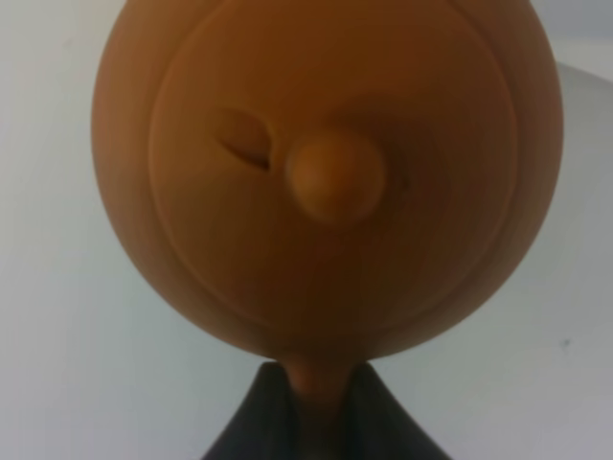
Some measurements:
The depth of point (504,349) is 263 millimeters.
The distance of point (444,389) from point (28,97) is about 245 millimeters.
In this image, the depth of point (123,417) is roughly 288 millimeters.
